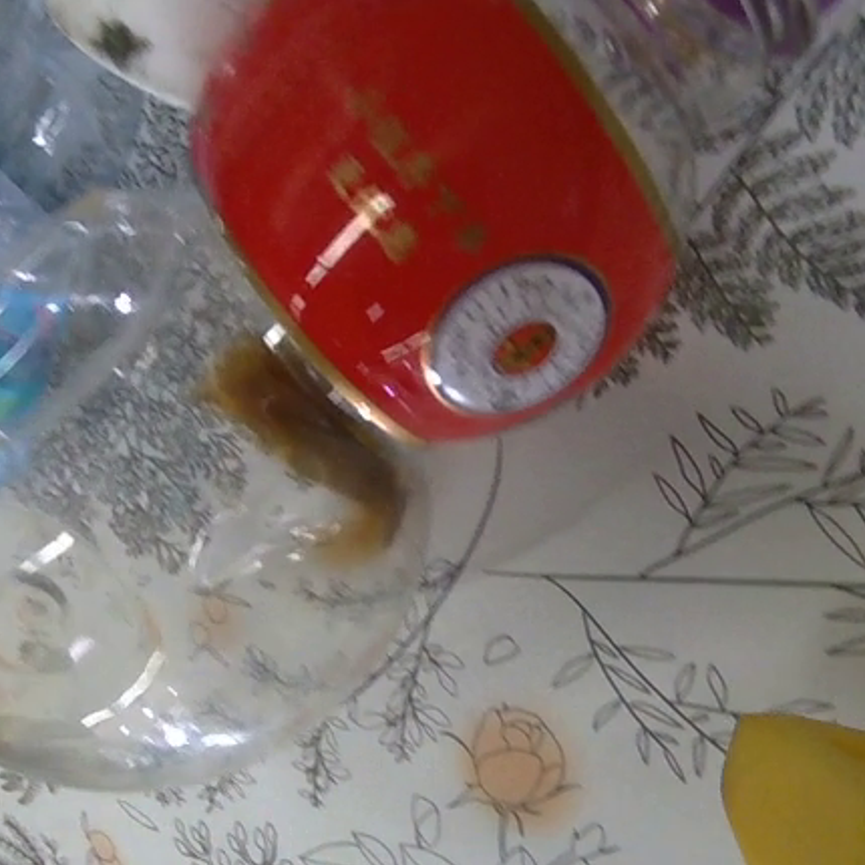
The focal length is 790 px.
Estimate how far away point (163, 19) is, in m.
0.089
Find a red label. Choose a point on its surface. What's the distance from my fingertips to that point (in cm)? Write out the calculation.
Where the fingertips would meet: pixel (337, 761), depth ≈ 9.3 cm
Red label: pixel (417, 180), depth ≈ 6.7 cm
Ahead = object depth − fingertip depth = 6.7 − 9.3 = -2.6 cm
Right of the fingertips ≈ 0.6 cm
Down from the fingertips ≈ -6.0 cm
Straight-line distance = √(ahead² + right² + down²) = √((-2.6)² + 0.6² + (-6.0)²) = 6.6 cm
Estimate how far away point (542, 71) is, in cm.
6.6
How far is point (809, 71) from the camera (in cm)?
9.1
